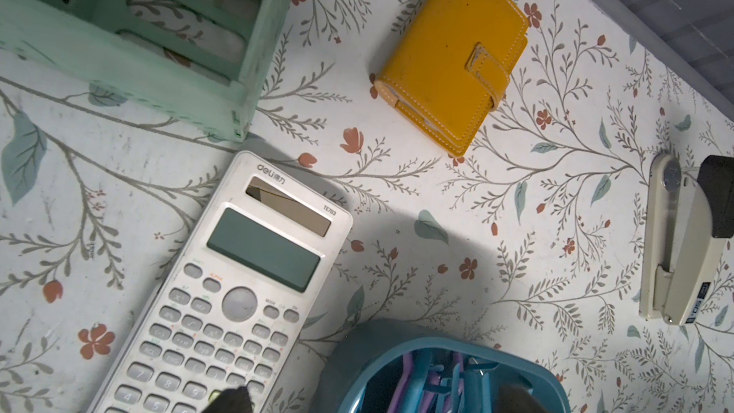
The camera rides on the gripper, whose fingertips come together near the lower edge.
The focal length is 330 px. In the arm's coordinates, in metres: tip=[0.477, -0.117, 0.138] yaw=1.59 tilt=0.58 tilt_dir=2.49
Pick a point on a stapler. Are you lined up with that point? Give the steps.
Stapler: pixel (693, 209)
Where the gripper would land: (300, 306)
Error right in the picture ≈ 0.341 m
Error up in the picture ≈ 0.052 m
Picture right, in the arm's axes = (cos(yaw), sin(yaw)) = (cos(1.59), sin(1.59)) = (-0.019, 1.000)
Picture up, in the arm's axes = (-sin(yaw), cos(yaw)) = (-1.000, -0.019)
Move = error right × picture right + error up × picture up = 0.341 × (-0.019, 1.000) + 0.052 × (-1.000, -0.019) = (-0.058, 0.340) m
New position = tip + move = (0.477, -0.117) + (-0.058, 0.340) = (0.419, 0.223) m
Length of the move = √((-0.058)² + 0.340²) = 0.345 m
Lined up (within 0.02 m)? 0.345 ≥ 0.02, so no
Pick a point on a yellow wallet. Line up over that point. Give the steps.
Yellow wallet: pixel (442, 80)
Where the gripper would land: (300, 306)
Error right in the picture ≈ 0.090 m
Error up in the picture ≈ 0.130 m
Picture right, in the arm's axes = (cos(yaw), sin(yaw)) = (cos(1.59), sin(1.59)) = (-0.019, 1.000)
Picture up, in the arm's axes = (-sin(yaw), cos(yaw)) = (-1.000, -0.019)
Move = error right × picture right + error up × picture up = 0.090 × (-0.019, 1.000) + 0.130 × (-1.000, -0.019) = (-0.132, 0.088) m
New position = tip + move = (0.477, -0.117) + (-0.132, 0.088) = (0.345, -0.029) m
Length of the move = √((-0.132)² + 0.088²) = 0.159 m
Lined up before moving (within 0.02 m)? 0.159 ≥ 0.02, so no
